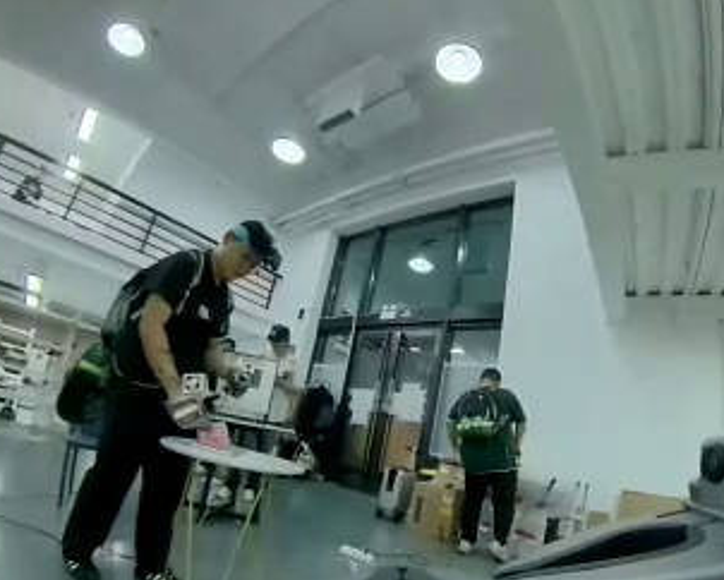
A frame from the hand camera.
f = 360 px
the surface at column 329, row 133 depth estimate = 214 in.
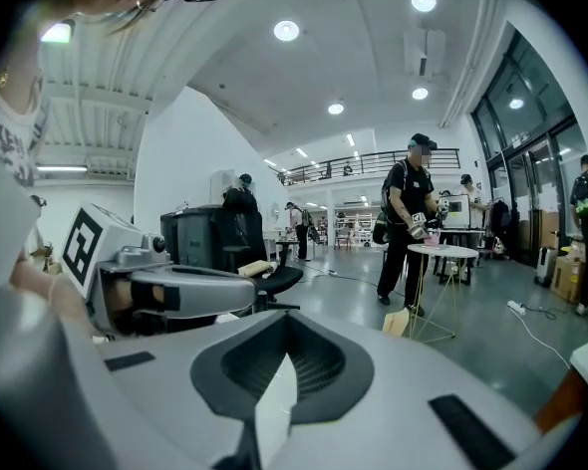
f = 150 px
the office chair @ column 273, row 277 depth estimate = 44 in.
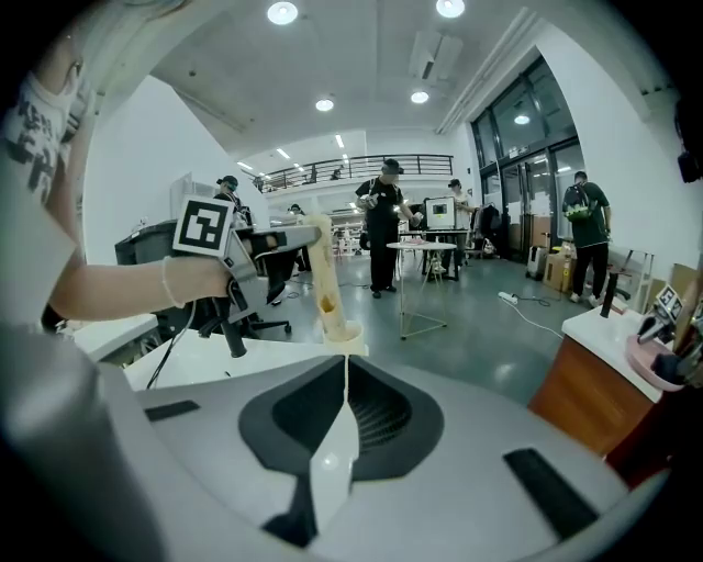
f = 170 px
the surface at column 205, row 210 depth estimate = 6 in.
